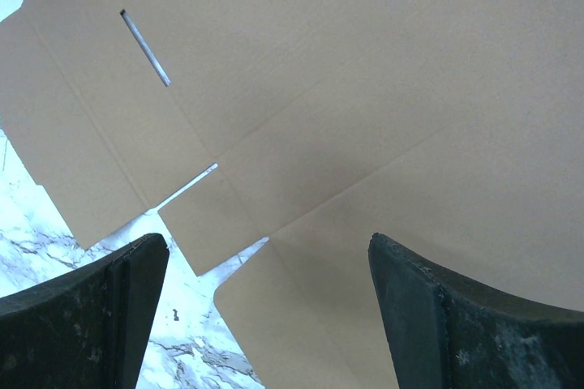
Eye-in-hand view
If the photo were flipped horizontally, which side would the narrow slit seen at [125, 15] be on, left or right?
Right.
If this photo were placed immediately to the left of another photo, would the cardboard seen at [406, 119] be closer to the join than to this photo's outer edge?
Yes.
